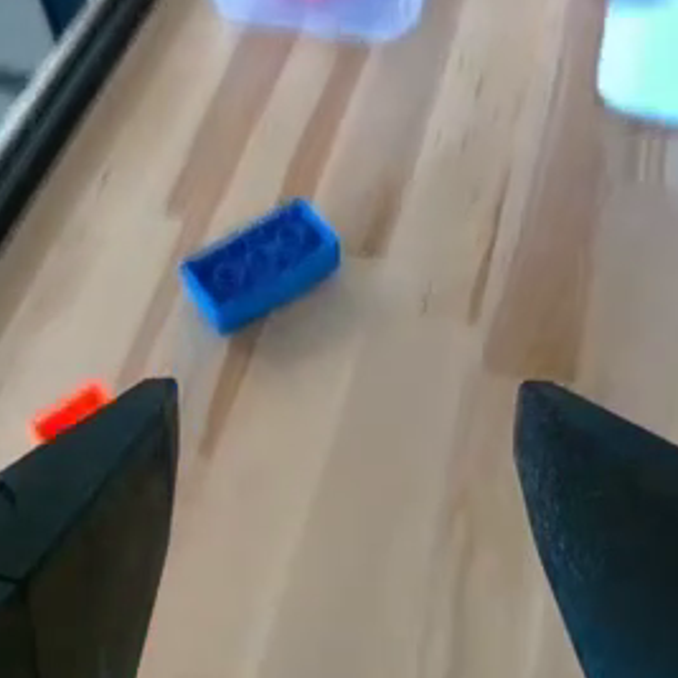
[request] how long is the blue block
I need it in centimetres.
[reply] about 6.7 centimetres
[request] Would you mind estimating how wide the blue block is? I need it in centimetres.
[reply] about 3.6 centimetres
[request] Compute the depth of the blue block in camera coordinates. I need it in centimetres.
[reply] about 36.2 centimetres
